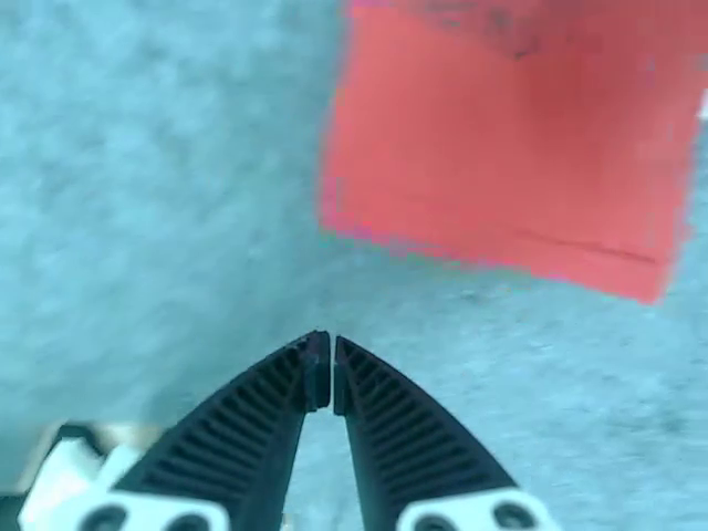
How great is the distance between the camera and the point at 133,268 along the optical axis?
0.751 feet

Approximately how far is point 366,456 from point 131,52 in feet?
0.59

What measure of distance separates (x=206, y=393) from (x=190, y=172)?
0.369 ft

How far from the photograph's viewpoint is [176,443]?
3.49 inches

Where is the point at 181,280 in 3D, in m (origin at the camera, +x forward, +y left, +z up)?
(0.232, 0.077, -0.009)

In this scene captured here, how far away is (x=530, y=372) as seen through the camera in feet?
0.83

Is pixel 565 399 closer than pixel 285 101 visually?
No

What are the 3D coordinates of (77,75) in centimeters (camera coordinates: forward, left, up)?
(19.9, 10.7, 7.4)

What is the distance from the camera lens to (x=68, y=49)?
19.6 centimetres

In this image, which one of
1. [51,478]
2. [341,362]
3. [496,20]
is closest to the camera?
[341,362]

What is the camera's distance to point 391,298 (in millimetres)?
237

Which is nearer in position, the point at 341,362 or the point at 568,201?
the point at 341,362

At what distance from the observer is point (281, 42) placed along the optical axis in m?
0.20

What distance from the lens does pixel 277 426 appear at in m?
0.10

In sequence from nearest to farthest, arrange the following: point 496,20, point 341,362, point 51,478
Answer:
point 341,362 < point 496,20 < point 51,478

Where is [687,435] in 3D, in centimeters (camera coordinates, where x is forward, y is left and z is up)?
(27.4, -18.5, -9.5)

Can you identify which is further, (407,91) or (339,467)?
(339,467)

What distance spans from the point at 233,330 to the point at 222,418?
0.486ft

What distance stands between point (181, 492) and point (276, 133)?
158 mm

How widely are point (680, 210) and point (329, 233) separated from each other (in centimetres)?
16.0

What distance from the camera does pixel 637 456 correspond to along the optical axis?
10.94 inches

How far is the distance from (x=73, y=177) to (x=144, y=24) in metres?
0.07

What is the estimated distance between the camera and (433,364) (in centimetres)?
25.1
